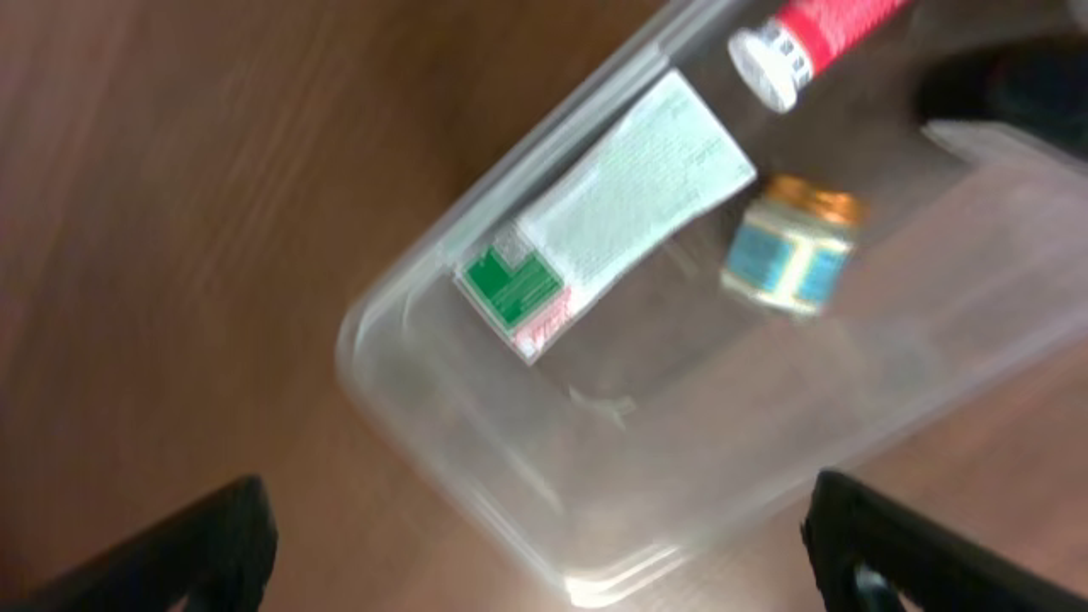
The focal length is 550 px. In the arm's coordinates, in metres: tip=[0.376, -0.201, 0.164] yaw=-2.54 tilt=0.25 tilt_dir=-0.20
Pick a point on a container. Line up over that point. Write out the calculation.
Container: pixel (617, 451)
Going straight down, the gripper lands at: (610, 282)
Offset right in the picture ≈ 0.007 m
Offset up in the picture ≈ -0.089 m
Picture right, in the arm's axes = (cos(yaw), sin(yaw)) = (cos(-2.54), sin(-2.54)) = (-0.824, -0.566)
Picture up, in the arm's axes = (-sin(yaw), cos(yaw)) = (0.566, -0.824)
Move = offset right · picture right + offset up · picture up = 0.007 · (-0.824, -0.566) + (-0.089) · (0.566, -0.824) = (-0.056, 0.069) m
Target = tip + move = (0.376, -0.201) + (-0.056, 0.069) = (0.320, -0.132) m
Distance to move = √((-0.056)² + 0.069²) = 0.089 m
Lined up to begin with (within 0.02 m)? 0.089 ≥ 0.02, so no
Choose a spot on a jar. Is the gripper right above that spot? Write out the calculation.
Jar: pixel (794, 240)
Going straight down, the gripper lands at: (610, 282)
Offset right in the picture ≈ 0.068 m
Offset up in the picture ≈ 0.028 m
Picture right, in the arm's axes = (cos(yaw), sin(yaw)) = (cos(-2.54), sin(-2.54)) = (-0.824, -0.566)
Picture up, in the arm's axes = (-sin(yaw), cos(yaw)) = (0.566, -0.824)
Move = offset right · picture right + offset up · picture up = 0.068 · (-0.824, -0.566) + 0.028 · (0.566, -0.824) = (-0.040, -0.062) m
Target = tip + move = (0.376, -0.201) + (-0.040, -0.062) = (0.336, -0.263) m
Distance to move = √((-0.040)² + (-0.062)²) = 0.074 m
Lined up (within 0.02 m)? 0.074 ≥ 0.02, so no
